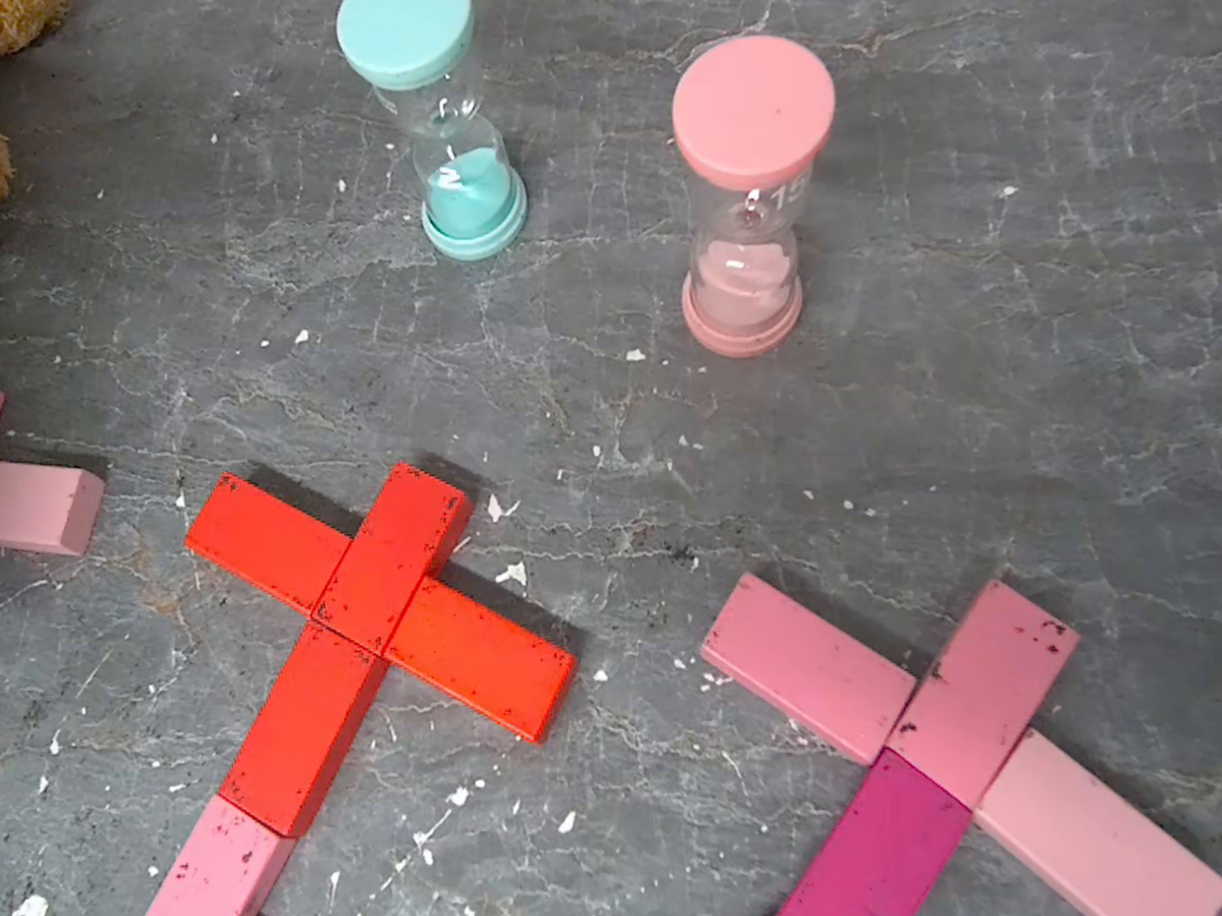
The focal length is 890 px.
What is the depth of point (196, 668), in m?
0.324
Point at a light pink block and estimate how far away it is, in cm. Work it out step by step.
Pixel: (1058, 819)
Edge pixels: (1066, 898), (1135, 812)
Size in pixels = √((1135 − 1066)² + (898 − 812)²) = 110 px
Physical size ≈ 3.0 cm
Distance = focal length × physical size ÷ size in pixels = 890 × 3.0 ÷ 110 = 24.3 cm
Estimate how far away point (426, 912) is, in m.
0.284
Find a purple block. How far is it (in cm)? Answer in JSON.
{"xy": [855, 902], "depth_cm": 25.3}
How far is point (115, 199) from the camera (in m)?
0.407
